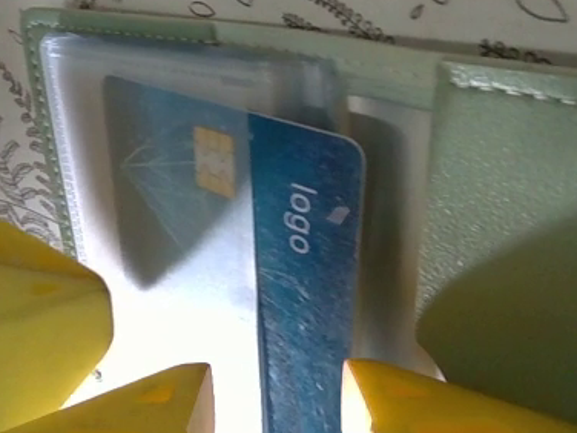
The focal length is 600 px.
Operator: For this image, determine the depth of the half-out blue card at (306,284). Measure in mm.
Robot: 95mm
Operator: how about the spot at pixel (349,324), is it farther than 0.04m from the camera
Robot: Yep
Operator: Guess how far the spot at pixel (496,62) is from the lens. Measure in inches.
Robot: 2.9in
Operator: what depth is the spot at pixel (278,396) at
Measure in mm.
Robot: 110mm
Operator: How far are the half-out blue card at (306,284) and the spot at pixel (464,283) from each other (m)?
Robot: 0.025m
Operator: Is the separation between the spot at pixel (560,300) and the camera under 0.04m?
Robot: Nope
